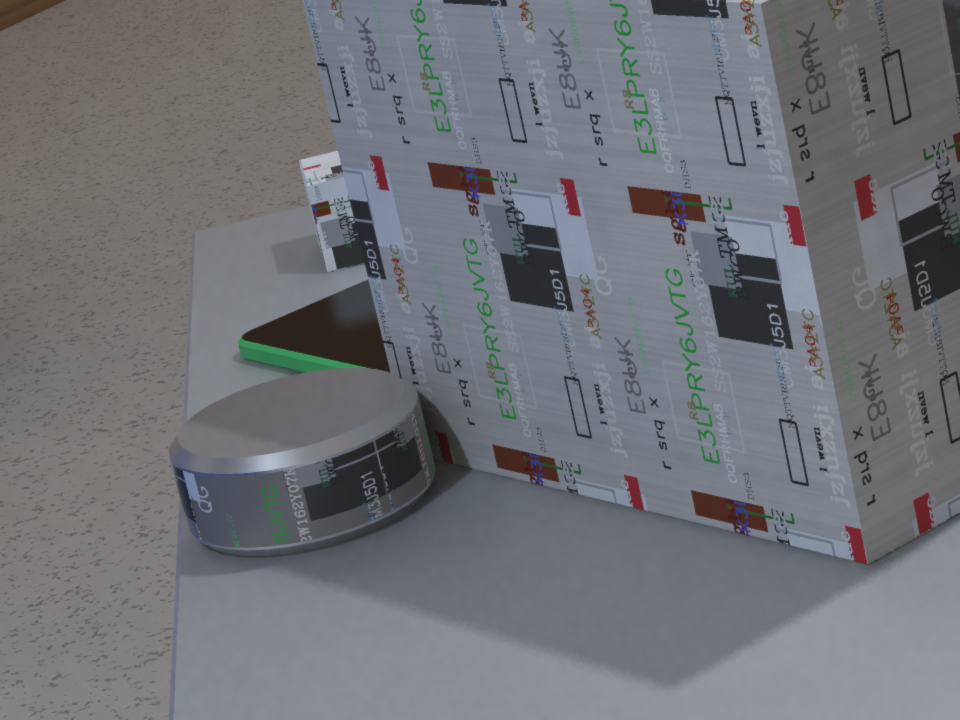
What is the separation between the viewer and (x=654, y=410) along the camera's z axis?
96.4 cm

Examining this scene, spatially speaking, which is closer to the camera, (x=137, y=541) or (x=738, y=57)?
(x=738, y=57)

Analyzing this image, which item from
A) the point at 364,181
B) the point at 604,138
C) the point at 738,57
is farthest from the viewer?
the point at 364,181

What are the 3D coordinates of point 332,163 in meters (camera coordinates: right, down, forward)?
(-0.062, -0.083, 1.329)

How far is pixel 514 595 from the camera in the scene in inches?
37.30

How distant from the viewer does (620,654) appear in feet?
2.921

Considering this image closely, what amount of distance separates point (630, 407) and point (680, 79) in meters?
0.122

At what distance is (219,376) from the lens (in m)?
1.216

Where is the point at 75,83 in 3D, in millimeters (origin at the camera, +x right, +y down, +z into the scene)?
(-637, -436, 4956)

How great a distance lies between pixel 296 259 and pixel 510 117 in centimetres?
39.2

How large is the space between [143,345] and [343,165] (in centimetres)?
249.9

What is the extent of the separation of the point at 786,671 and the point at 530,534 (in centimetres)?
15.4

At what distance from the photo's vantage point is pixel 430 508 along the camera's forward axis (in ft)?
3.385

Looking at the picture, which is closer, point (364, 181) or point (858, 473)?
point (858, 473)

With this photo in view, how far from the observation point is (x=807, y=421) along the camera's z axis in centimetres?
90.8

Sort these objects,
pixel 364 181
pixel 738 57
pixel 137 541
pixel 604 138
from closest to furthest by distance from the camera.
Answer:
pixel 738 57 → pixel 604 138 → pixel 364 181 → pixel 137 541

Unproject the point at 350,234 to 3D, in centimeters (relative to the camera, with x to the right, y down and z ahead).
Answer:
(-5.4, -5.2, 131.4)

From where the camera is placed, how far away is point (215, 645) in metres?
0.961

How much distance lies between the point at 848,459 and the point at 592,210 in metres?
0.115

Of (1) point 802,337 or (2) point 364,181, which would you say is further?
(2) point 364,181

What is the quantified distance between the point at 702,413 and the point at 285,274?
415mm

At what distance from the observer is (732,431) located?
0.938 metres

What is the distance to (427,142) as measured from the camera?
1.007m
